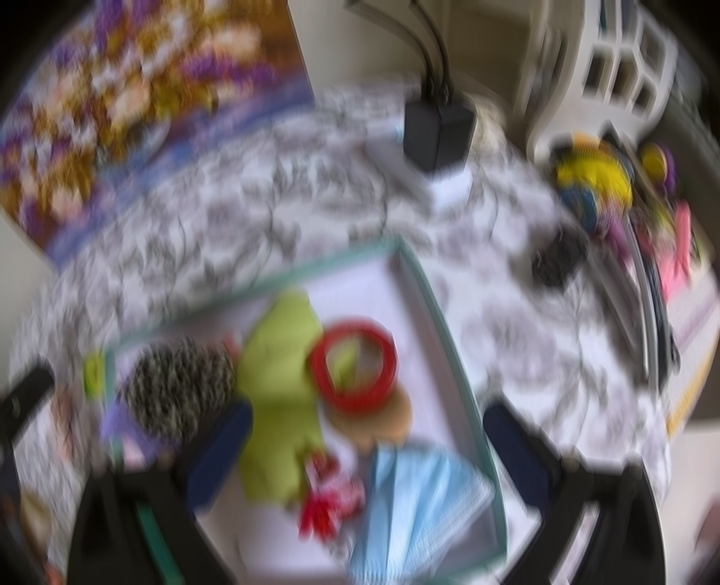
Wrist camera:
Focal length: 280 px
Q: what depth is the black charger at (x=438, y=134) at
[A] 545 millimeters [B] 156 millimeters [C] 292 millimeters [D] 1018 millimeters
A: B
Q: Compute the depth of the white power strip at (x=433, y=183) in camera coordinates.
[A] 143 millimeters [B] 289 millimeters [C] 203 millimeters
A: C
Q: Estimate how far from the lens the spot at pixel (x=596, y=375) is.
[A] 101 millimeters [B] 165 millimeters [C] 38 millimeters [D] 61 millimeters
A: B
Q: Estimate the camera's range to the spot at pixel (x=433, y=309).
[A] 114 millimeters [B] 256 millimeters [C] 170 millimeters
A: C
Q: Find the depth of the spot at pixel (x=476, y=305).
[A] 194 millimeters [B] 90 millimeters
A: A
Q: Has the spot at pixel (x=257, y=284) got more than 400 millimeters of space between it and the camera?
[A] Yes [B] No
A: B
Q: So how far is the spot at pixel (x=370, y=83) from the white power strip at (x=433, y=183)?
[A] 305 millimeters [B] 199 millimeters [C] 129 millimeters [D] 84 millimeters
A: A
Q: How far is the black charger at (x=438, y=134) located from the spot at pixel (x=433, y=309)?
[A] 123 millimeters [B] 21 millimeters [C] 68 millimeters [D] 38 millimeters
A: A
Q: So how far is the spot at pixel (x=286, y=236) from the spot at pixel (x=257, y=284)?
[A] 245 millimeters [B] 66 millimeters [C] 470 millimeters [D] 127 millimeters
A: B
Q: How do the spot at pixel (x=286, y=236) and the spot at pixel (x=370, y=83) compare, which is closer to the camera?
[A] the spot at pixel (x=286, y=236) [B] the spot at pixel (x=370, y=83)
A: A
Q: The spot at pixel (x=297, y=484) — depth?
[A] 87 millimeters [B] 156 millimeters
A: B
